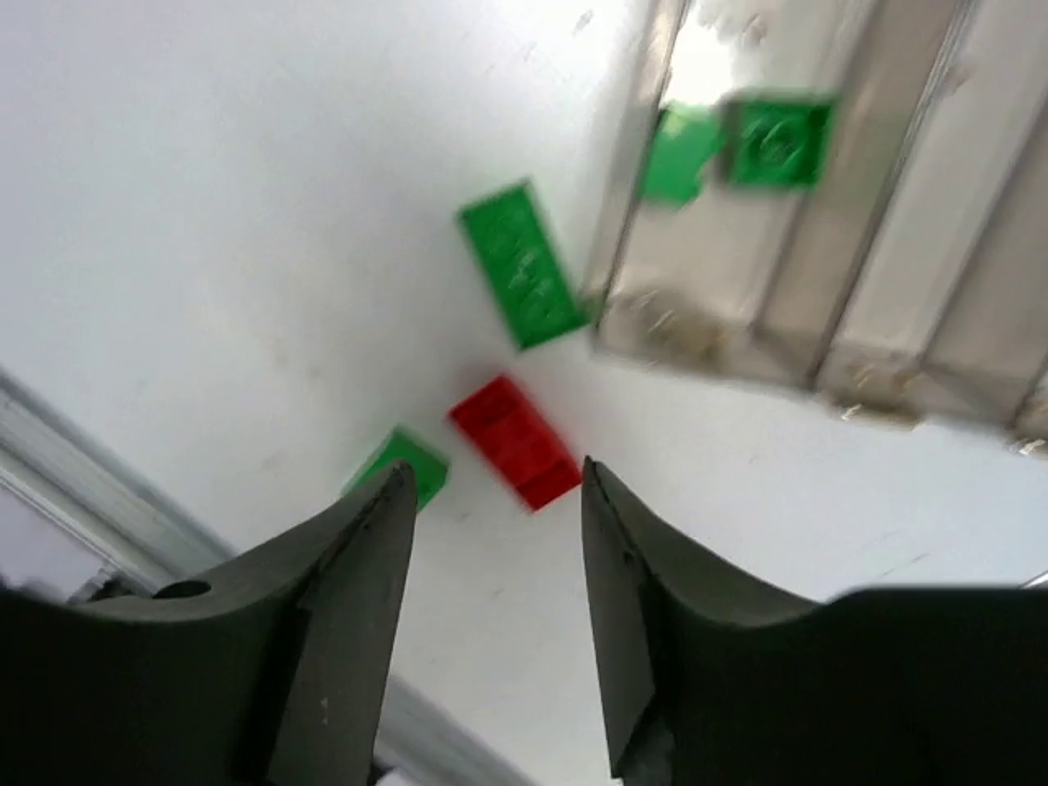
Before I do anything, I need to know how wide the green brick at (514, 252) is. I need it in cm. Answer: Approx. 3 cm.
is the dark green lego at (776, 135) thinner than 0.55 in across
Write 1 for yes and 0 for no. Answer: 0
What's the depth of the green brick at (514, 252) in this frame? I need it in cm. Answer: Approx. 26 cm.
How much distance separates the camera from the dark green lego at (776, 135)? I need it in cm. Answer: Approx. 22 cm.
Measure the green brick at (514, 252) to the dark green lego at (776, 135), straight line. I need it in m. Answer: Approx. 0.10 m.
